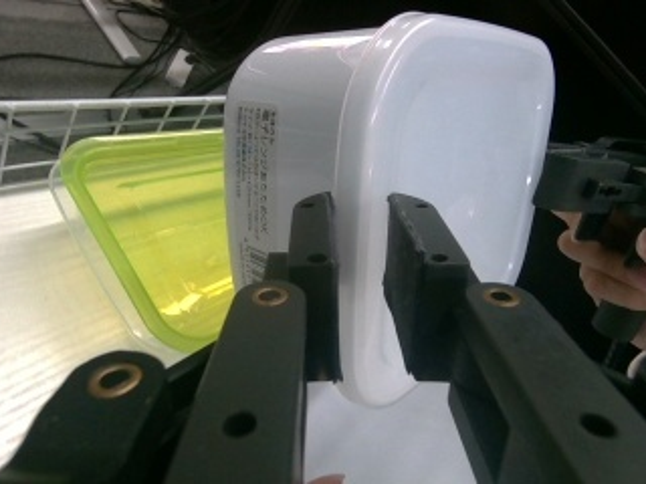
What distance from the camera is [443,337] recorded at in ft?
0.271

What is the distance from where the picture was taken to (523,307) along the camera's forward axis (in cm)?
6.9

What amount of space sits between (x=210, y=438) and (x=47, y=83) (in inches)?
63.75

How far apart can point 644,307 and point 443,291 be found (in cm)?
22.9

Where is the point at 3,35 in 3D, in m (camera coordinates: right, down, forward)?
(-0.976, -0.632, 1.347)

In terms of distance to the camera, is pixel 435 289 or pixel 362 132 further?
pixel 362 132

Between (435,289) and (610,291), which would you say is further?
(610,291)

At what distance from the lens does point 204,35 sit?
5.328 feet

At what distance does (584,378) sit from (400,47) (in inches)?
3.35

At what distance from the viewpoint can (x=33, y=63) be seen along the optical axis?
1355mm

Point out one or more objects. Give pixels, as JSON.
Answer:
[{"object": "green-lidded container", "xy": [160, 228]}]

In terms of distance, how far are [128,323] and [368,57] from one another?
169mm

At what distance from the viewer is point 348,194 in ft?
0.353

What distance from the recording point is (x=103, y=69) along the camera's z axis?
1513mm

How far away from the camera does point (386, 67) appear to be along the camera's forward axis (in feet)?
0.345

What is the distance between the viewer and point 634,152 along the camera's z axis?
0.236 m

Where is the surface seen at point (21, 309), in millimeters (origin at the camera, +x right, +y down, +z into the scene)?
(-129, 29, 188)

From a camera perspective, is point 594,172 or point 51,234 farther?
point 51,234
